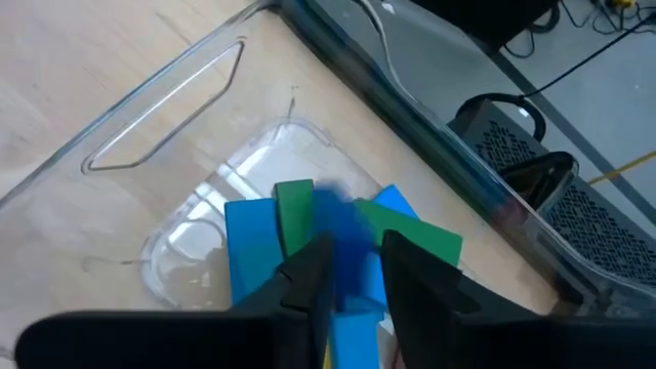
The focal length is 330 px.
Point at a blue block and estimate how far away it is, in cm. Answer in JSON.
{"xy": [253, 245], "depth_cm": 19.1}
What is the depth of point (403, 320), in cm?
8.5
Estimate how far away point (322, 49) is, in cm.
23.9
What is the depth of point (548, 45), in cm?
148.3
